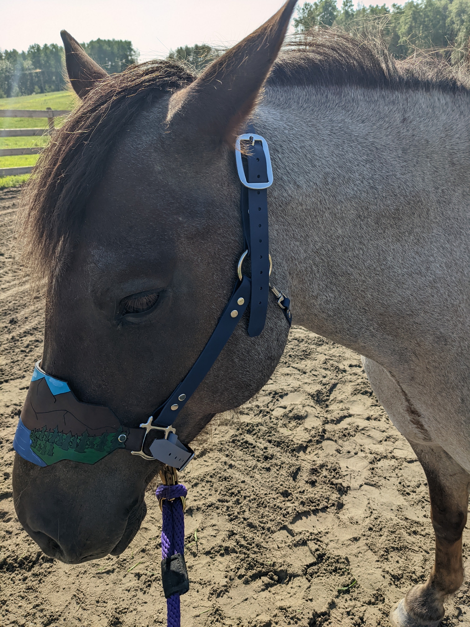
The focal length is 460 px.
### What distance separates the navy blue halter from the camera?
Roughly 0.523 m from the viewpoint.

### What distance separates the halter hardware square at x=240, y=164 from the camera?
Roughly 0.502 m from the viewpoint.

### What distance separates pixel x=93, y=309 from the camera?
Roughly 0.494 m from the viewpoint.

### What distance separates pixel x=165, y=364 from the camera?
Roughly 0.521 m from the viewpoint.

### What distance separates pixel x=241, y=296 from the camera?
Roughly 0.521 m from the viewpoint.

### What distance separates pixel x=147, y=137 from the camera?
Roughly 0.504 m from the viewpoint.

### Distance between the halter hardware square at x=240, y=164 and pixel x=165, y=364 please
Roughly 0.239 m.

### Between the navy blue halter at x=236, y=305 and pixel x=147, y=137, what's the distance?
I get 0.211 m.

